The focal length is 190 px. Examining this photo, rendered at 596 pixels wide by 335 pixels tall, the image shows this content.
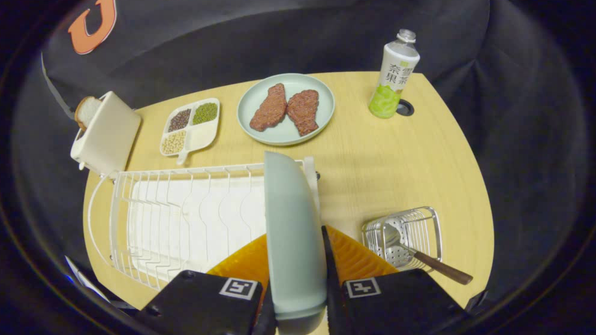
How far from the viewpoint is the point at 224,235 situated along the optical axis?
0.293 meters

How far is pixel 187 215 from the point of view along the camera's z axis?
1.026ft

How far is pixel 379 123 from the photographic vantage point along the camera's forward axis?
378mm

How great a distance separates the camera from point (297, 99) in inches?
16.01

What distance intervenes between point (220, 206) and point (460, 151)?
52.4 cm

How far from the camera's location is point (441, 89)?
621 mm

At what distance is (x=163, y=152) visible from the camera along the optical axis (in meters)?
0.383

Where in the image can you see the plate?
(289, 233)

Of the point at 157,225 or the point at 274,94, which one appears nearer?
the point at 157,225

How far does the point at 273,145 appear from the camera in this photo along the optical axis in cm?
37.4

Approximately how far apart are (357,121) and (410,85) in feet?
0.822

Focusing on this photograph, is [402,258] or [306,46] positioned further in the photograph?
[306,46]

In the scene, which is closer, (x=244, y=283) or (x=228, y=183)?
(x=244, y=283)

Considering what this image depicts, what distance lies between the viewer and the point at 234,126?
0.413m

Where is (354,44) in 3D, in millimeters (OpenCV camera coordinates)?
(170, -423, 447)

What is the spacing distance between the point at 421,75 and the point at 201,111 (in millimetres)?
667

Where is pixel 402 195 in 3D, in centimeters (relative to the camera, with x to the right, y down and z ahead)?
(18.2, 6.0, 30.1)

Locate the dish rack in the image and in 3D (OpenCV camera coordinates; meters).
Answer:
[184,221], at (-0.216, 0.122, 0.308)

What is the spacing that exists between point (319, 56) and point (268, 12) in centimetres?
23.2
